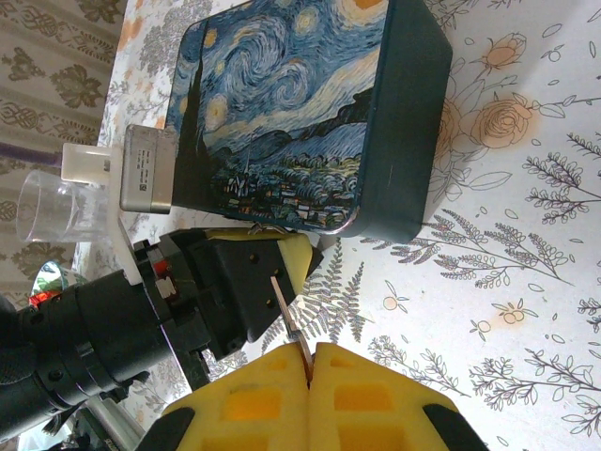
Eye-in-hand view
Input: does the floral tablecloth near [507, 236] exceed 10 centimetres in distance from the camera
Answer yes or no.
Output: yes
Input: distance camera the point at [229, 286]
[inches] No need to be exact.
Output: 7 inches
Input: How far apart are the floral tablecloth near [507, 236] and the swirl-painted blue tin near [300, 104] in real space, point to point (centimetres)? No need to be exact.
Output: 12 centimetres
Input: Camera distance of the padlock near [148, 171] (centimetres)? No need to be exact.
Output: 18 centimetres
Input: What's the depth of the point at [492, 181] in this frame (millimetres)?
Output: 190 millimetres
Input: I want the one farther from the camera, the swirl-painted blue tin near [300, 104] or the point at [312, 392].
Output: the swirl-painted blue tin near [300, 104]
